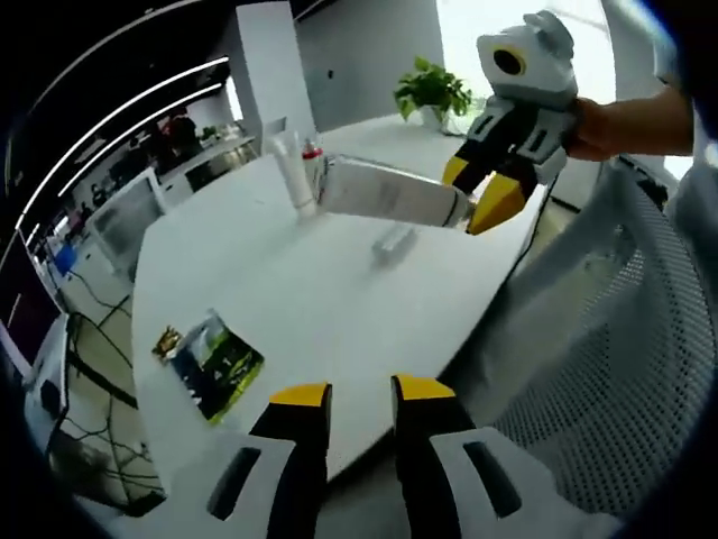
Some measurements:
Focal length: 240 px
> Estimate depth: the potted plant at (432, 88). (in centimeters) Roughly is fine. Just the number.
81
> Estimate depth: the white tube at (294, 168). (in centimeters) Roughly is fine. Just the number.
40
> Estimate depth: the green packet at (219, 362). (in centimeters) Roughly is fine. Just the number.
25
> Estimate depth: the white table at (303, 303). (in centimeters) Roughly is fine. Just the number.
31
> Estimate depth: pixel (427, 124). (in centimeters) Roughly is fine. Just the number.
96
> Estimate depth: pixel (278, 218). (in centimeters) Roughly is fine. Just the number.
49
